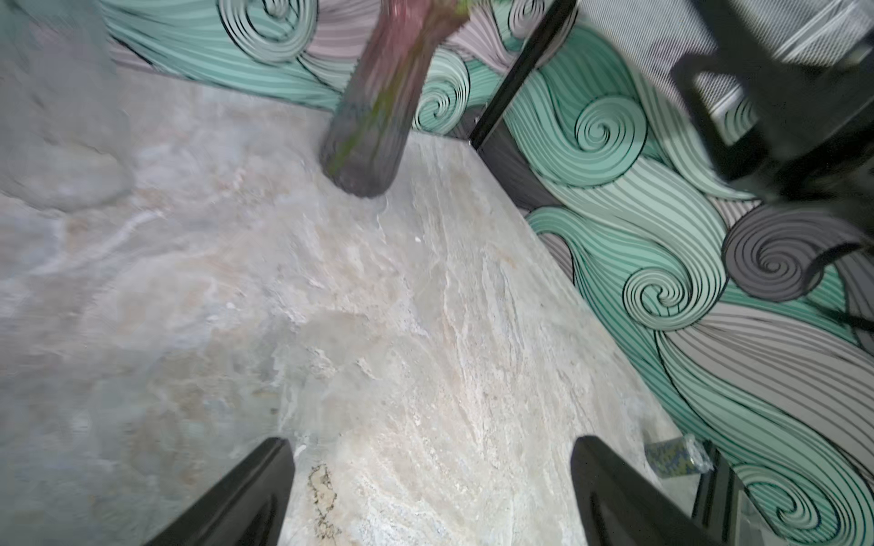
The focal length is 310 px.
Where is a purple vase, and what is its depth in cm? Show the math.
Position in the image: (365, 139)
Edge pixels: (353, 74), (417, 103)
Size in the image = √((417 − 353)² + (103 − 74)²) = 70 px
Actual size ≈ 7.5 cm
Depth = focal length × actual size ÷ size in the image = 310 × 7.5 ÷ 70 = 33.2 cm
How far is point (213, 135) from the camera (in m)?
0.344
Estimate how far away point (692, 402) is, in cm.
54.0
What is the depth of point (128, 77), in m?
0.334
